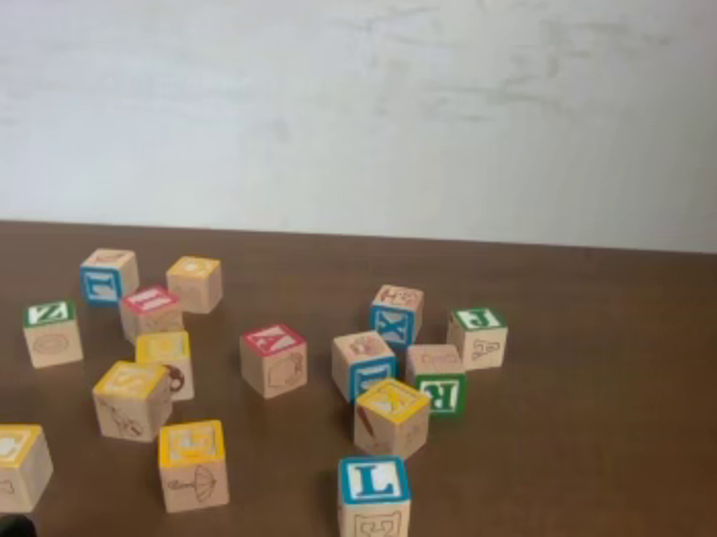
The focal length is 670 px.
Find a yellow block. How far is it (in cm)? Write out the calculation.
Location: (191, 445)
Endpoints: (159, 448), (222, 440)
Size in the image = √((222 - 159)² + (448 - 440)²) = 64 px
Actual size ≈ 3.0 cm
Distance = focal length × actual size / size in the image = 670 × 3.0 / 64 = 31.4 cm
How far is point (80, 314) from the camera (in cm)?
49.2
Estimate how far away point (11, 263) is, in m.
0.563
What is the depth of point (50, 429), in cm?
37.9
